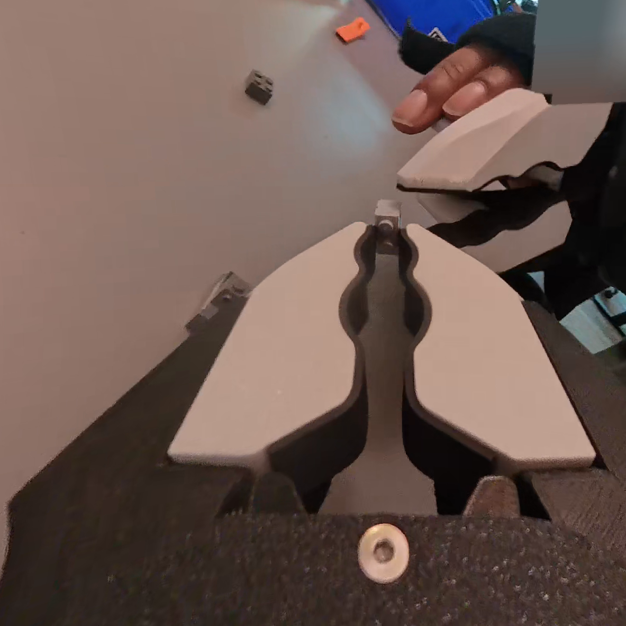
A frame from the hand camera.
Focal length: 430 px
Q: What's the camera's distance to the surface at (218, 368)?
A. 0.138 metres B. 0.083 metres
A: B.
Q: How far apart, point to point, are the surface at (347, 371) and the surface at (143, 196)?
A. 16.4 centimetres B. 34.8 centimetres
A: A.
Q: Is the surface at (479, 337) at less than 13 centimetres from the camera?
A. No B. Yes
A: B.
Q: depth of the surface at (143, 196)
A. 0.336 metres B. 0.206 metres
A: B.
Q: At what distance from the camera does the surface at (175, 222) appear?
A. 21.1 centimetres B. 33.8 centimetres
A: A.
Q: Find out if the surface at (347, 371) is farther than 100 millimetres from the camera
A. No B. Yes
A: A.
